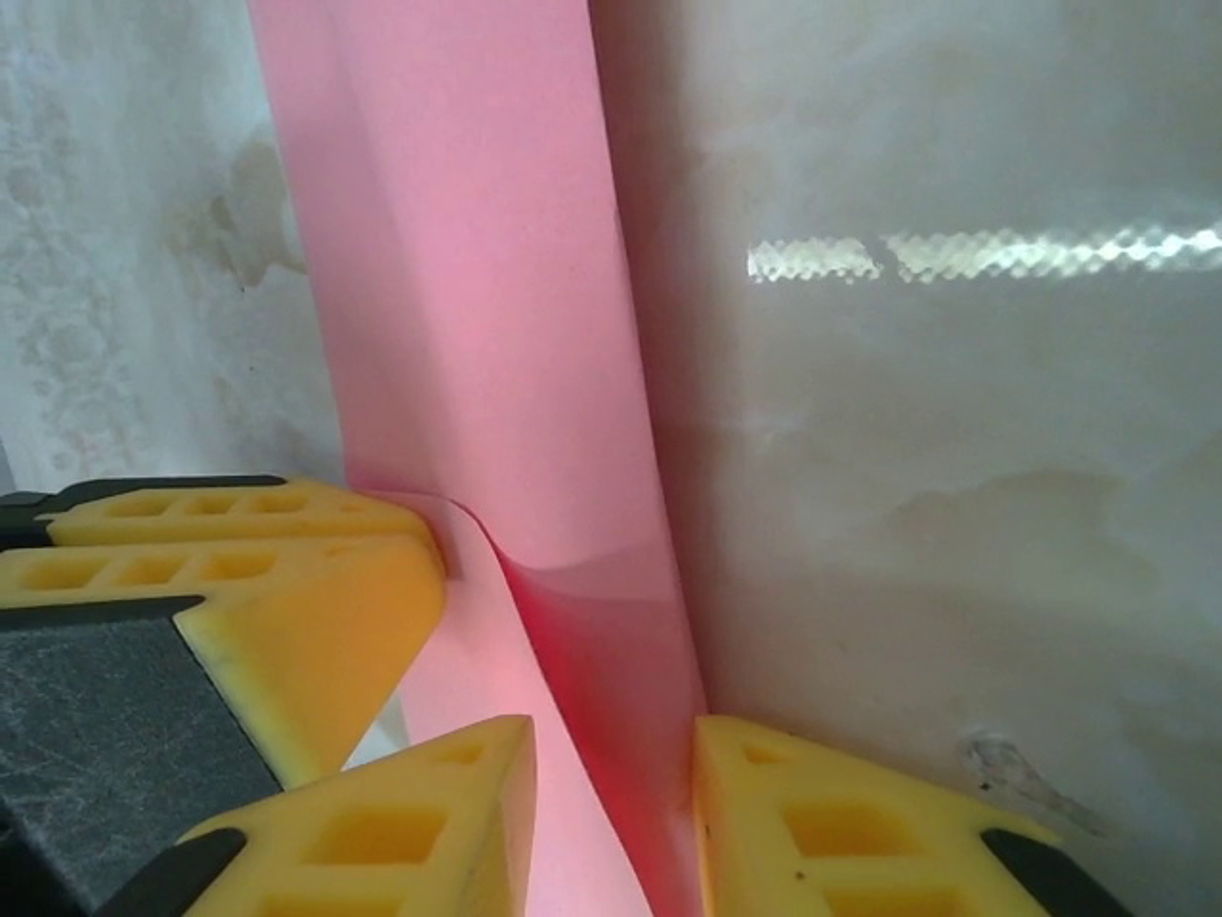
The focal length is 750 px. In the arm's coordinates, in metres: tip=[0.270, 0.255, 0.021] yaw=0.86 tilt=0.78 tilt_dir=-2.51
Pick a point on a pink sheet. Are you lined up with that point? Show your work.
Pink sheet: pixel (440, 123)
Spot straight below the gripper: (654, 725)
Error right in the picture ≈ -0.034 m
Error up in the picture ≈ 0.076 m
Picture right, in the arm's axes = (cos(yaw), sin(yaw)) = (cos(0.86), sin(0.86)) = (0.652, 0.758)
Picture up, in the arm's axes = (-sin(yaw), cos(yaw)) = (-0.758, 0.652)
Move = error right · picture right + error up · picture up = -0.034 · (0.652, 0.758) + 0.076 · (-0.758, 0.652) = (-0.080, 0.024) m
Goal = tip + move = (0.270, 0.255) + (-0.080, 0.024) = (0.190, 0.279) m
Distance to move = √((-0.080)² + 0.024²) = 0.084 m
Lined up (within 0.02 m)? 0.084 ≥ 0.02, so no
